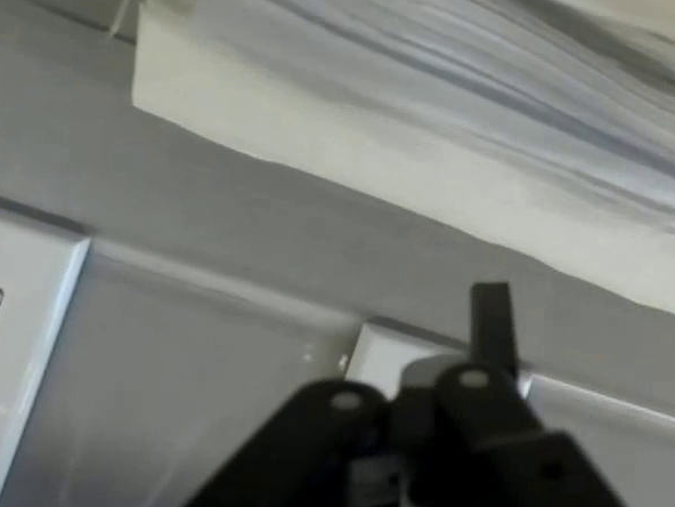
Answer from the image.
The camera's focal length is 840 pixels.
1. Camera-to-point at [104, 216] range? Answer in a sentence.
It's about 293 mm away.
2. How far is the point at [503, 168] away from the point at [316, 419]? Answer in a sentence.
I'd say 94 mm.
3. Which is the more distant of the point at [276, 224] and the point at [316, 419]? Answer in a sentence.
The point at [276, 224] is more distant.
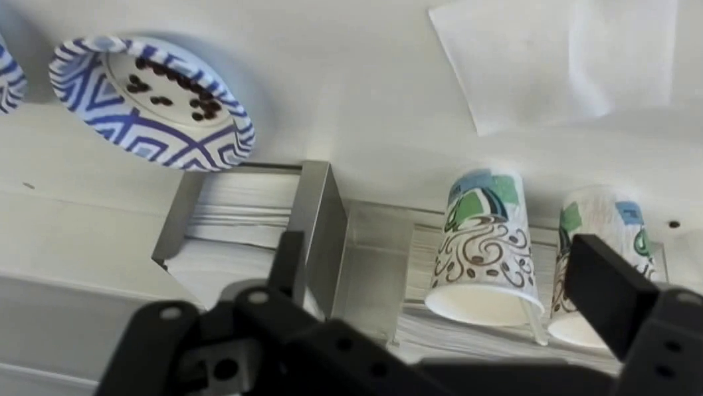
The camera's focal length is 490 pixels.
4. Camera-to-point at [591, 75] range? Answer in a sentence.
It's about 305 mm away.
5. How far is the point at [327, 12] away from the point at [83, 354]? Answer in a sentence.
I'd say 528 mm.
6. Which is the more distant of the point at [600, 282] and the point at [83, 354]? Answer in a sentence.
The point at [83, 354] is more distant.
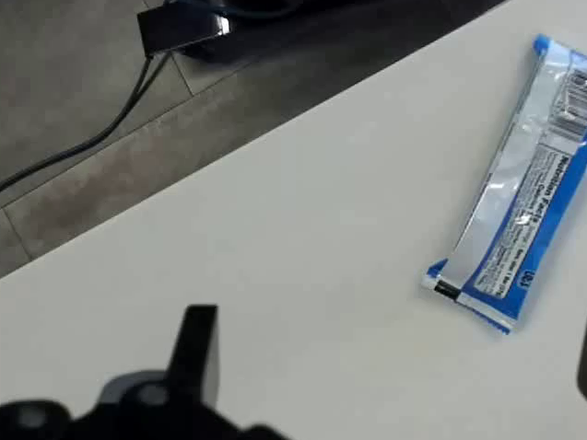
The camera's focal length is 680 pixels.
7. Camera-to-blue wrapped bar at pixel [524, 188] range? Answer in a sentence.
It's about 361 mm away.
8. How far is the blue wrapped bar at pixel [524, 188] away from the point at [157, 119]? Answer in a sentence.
I'd say 1214 mm.
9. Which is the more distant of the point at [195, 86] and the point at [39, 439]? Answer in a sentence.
The point at [195, 86] is more distant.
